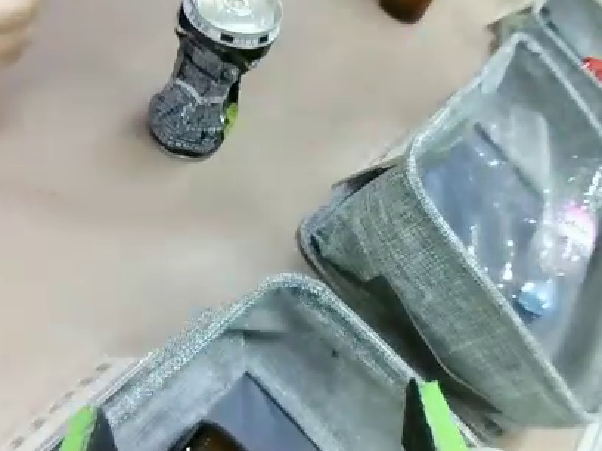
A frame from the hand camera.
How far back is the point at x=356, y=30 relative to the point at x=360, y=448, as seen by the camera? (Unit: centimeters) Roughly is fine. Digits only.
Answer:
21
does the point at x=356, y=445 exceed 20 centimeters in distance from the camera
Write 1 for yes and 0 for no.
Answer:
1
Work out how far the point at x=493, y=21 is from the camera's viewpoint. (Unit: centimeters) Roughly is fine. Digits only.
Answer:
66
